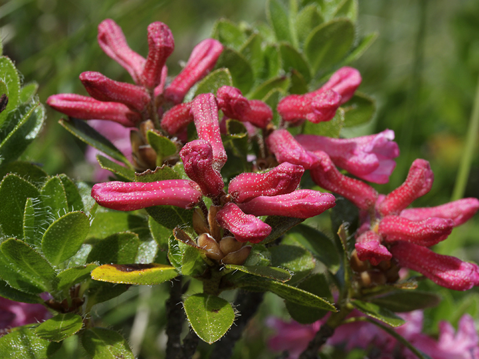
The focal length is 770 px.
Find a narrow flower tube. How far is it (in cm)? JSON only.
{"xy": [146, 194], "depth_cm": 9.8}
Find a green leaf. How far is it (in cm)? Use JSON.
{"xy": [286, 292], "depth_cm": 9.9}
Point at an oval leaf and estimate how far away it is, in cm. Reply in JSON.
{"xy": [134, 274], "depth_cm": 9.5}
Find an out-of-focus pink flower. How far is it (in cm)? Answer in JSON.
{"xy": [358, 153], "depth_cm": 11.8}
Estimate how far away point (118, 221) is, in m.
0.114
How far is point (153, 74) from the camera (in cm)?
11.4
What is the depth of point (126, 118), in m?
0.117
